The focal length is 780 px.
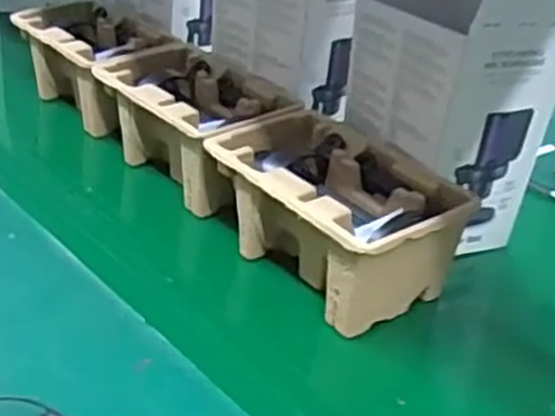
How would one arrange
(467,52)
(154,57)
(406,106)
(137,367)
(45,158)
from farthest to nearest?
1. (45,158)
2. (154,57)
3. (406,106)
4. (467,52)
5. (137,367)

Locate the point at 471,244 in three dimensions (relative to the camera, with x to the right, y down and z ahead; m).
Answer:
(0.191, 0.037, 0.825)

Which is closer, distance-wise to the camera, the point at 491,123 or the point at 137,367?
the point at 137,367

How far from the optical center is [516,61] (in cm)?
72.1

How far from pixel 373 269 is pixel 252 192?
142 millimetres

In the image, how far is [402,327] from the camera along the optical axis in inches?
29.27

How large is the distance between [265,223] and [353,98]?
0.180m

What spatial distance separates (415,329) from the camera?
2.482 ft

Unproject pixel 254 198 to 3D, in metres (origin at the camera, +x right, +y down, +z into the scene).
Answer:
(-0.023, -0.009, 0.746)

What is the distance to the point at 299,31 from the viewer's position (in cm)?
85.3

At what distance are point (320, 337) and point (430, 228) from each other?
14.1 cm

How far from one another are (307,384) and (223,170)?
0.217 meters

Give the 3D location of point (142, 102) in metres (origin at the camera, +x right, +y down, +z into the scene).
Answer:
(-0.147, -0.115, 0.839)

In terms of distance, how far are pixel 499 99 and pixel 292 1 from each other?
0.241 metres

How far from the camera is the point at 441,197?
722 millimetres

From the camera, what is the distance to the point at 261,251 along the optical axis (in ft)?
2.543

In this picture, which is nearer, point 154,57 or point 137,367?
point 137,367

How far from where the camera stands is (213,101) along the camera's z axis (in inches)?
35.07

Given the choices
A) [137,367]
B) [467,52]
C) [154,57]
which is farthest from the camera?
[154,57]

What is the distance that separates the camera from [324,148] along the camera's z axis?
785mm

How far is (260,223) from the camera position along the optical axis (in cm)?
75.5

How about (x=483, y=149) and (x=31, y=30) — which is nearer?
(x=483, y=149)

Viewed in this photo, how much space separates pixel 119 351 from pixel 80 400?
0.060 metres
